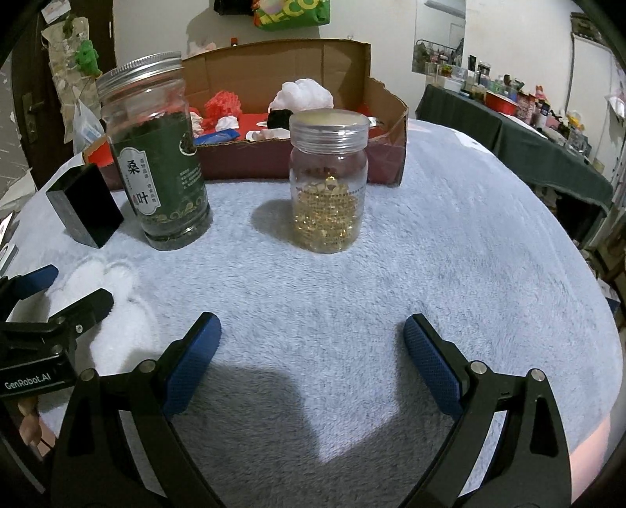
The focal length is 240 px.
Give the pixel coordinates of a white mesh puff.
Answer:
(301, 94)

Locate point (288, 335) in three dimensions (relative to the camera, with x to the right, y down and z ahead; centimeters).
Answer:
(-1.0, 4.0, 10.9)

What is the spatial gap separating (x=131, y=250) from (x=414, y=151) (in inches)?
12.49

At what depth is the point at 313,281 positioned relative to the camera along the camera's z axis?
131 mm

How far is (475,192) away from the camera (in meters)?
0.205

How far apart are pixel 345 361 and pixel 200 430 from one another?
0.073 metres

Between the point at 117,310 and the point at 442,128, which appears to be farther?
the point at 442,128

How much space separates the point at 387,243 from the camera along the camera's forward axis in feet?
0.497

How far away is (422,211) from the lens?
177 millimetres

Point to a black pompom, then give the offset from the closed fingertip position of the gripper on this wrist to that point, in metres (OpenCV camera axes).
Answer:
[280,117], offset (-0.038, -0.198, 0.134)

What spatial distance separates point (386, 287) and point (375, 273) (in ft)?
0.037

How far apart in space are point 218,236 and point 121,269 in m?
0.081

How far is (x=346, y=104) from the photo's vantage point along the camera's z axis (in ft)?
1.196

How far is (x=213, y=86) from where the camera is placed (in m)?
0.345

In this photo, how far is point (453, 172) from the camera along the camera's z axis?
233mm

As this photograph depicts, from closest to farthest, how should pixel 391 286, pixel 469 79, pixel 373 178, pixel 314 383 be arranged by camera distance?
pixel 314 383, pixel 391 286, pixel 373 178, pixel 469 79

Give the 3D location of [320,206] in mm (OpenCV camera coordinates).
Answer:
(5, -23, 128)

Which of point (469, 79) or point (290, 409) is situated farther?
point (469, 79)

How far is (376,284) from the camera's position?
5.08 inches
